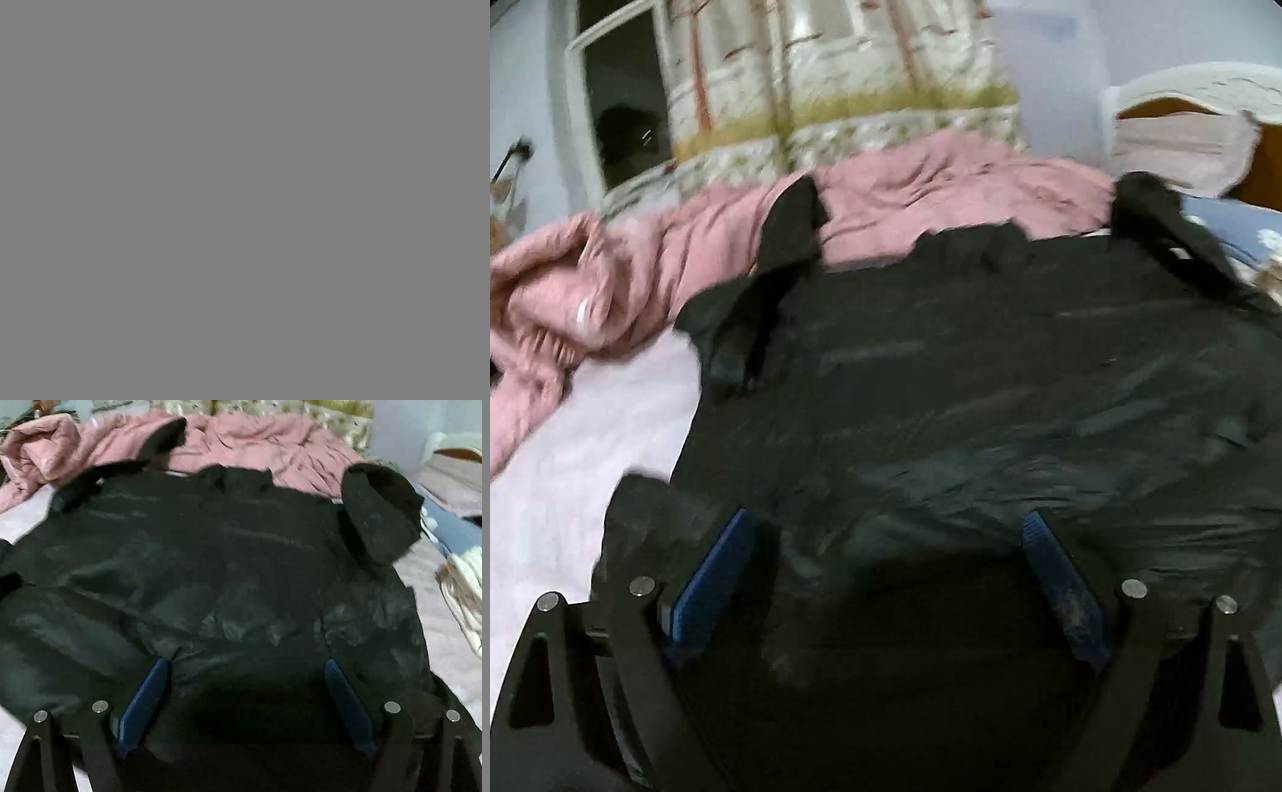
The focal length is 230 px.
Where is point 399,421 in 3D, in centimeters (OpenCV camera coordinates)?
(89.9, -100.0, 81.6)

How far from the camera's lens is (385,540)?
25.9cm

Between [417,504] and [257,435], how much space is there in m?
0.53

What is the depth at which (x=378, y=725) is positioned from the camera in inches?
2.41

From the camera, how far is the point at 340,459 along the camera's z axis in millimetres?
508

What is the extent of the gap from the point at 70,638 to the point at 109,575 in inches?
2.91

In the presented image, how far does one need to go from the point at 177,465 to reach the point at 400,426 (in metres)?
1.28

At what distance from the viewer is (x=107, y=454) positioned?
0.53 m

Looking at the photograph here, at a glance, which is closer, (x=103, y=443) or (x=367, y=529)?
(x=367, y=529)

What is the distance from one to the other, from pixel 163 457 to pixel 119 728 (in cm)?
64.1

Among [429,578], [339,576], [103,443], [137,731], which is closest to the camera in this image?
[137,731]

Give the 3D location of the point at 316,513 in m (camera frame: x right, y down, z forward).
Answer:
(0.123, -0.136, 0.357)

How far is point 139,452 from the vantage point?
48.3 cm

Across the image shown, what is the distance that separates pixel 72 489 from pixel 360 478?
19.49 inches

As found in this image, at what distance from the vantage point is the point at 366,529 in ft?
0.83

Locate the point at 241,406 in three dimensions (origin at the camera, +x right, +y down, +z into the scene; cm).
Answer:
(-0.6, -97.5, 91.5)

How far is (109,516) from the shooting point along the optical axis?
29.3 cm

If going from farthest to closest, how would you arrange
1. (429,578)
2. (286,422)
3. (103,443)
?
(286,422), (103,443), (429,578)

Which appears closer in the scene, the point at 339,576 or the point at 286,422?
the point at 339,576

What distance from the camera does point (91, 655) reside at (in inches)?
5.16

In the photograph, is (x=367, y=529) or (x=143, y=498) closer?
(x=367, y=529)

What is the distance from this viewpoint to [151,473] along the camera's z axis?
46.3 centimetres

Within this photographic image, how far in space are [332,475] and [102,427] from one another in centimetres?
74.6
